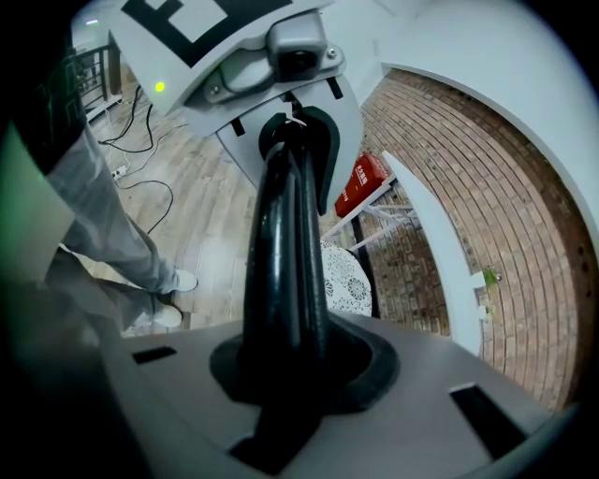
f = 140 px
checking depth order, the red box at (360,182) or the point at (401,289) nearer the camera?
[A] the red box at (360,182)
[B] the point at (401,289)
B
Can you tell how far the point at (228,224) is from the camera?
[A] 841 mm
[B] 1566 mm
A
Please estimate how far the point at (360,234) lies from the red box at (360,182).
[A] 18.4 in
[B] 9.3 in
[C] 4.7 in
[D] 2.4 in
A
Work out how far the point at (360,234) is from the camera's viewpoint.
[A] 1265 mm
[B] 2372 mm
A
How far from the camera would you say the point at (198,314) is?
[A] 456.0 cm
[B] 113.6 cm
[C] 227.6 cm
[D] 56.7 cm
D
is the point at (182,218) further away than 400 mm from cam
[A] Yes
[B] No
A
